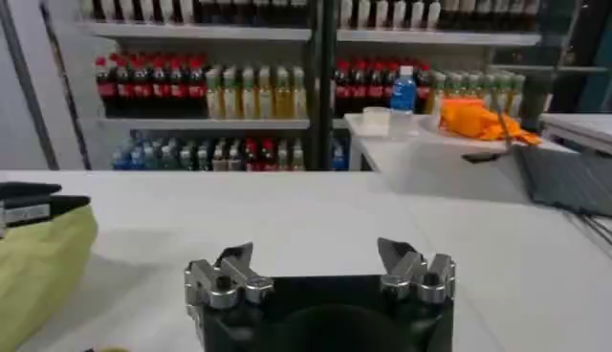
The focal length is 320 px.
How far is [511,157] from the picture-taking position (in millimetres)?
824

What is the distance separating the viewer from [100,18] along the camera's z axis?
1.219 meters

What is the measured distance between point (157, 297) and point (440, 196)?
19.57 inches

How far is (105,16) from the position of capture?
1210 millimetres

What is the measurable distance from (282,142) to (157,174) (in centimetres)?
90.1

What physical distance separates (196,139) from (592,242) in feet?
4.945

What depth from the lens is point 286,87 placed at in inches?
52.60

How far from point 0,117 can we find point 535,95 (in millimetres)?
2859

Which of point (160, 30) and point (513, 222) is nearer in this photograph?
point (513, 222)

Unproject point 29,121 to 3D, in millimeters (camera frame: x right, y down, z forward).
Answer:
(-1682, -360, 1878)

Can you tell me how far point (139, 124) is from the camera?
1317 mm

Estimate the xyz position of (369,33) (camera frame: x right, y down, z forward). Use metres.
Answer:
(0.242, -0.599, 1.270)

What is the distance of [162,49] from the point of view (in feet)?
4.936

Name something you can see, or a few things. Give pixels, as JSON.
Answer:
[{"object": "shirt", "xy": [38, 273]}]

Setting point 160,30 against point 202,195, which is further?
point 160,30

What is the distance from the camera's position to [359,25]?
4.241 feet

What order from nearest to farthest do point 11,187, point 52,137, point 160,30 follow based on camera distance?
point 11,187 → point 160,30 → point 52,137

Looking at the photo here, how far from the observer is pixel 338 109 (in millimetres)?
1390
